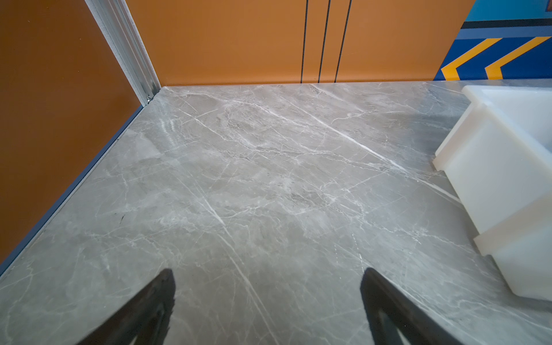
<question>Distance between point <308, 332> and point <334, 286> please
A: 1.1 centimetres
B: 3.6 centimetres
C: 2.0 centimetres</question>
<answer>B</answer>
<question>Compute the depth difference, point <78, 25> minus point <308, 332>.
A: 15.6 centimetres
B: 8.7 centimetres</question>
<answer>A</answer>
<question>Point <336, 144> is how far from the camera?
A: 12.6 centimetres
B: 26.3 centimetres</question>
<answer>B</answer>
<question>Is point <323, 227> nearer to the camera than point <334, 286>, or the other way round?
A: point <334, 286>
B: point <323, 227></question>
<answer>A</answer>
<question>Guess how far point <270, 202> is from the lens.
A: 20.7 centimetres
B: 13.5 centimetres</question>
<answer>A</answer>
